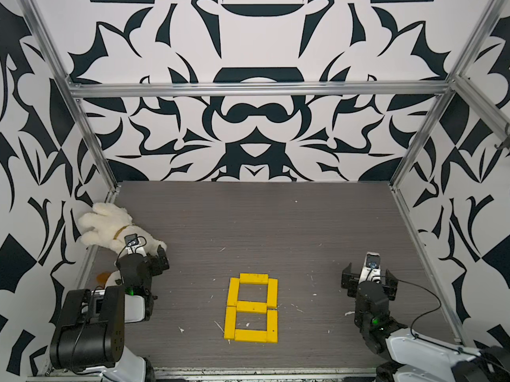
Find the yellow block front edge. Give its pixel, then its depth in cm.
(243, 336), 84.5 cm
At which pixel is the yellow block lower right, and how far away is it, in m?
(272, 317), 0.877 m
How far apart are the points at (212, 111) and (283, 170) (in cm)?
37.8
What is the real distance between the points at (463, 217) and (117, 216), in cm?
108.8
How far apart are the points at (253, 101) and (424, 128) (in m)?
0.612
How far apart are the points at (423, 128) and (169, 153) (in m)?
0.936
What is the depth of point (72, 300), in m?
0.503
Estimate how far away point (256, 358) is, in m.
0.817
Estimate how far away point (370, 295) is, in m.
0.672
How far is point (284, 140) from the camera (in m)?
1.125
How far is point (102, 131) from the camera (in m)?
1.068
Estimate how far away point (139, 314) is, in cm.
67.5
